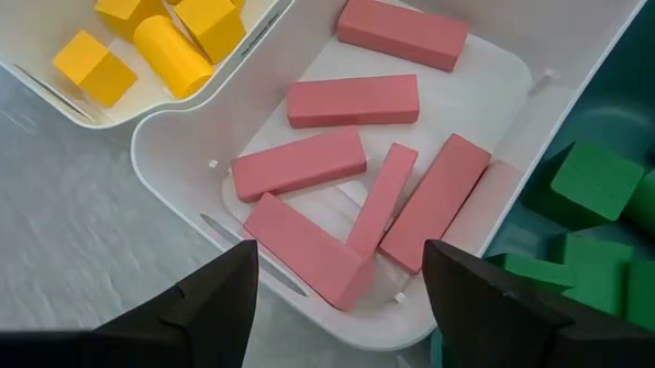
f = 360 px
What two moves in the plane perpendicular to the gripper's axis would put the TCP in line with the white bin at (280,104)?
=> 2.5 cm to the left, 3.2 cm up
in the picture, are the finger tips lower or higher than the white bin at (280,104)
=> lower
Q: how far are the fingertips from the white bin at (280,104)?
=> 14.7 cm
